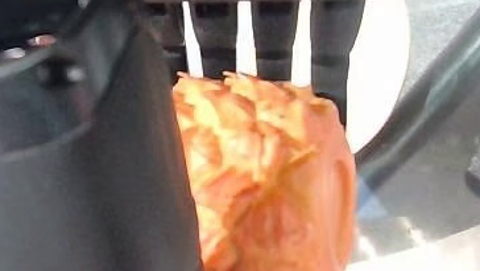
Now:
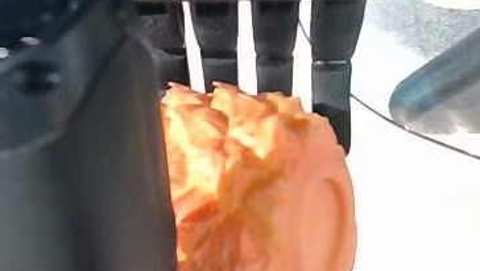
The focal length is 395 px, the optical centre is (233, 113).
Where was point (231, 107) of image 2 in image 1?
moved
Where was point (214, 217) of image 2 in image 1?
moved
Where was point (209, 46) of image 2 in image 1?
on the gripper
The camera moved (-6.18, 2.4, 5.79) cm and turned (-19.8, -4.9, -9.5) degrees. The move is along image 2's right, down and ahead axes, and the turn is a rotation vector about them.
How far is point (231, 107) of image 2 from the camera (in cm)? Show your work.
Same point in image 1: it moved, so can't triangulate
Depth ≈ 11.3 cm
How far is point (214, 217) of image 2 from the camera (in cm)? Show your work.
Same point in image 1: it moved, so can't triangulate
Depth ≈ 9.6 cm
